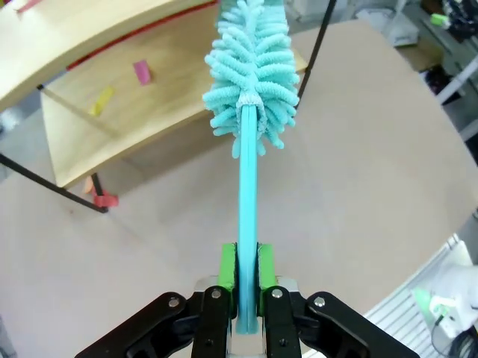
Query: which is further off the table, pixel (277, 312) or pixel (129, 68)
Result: Pixel (277, 312)
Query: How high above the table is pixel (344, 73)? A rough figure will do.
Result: 0 centimetres
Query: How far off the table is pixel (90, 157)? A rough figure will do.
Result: 16 centimetres
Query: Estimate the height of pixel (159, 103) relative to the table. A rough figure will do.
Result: 16 centimetres
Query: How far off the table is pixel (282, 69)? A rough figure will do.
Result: 33 centimetres
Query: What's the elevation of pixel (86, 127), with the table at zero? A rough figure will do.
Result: 16 centimetres
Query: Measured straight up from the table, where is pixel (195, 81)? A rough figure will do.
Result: 16 centimetres
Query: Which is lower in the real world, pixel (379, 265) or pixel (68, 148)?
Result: Pixel (379, 265)
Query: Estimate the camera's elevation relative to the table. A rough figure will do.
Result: 46 centimetres
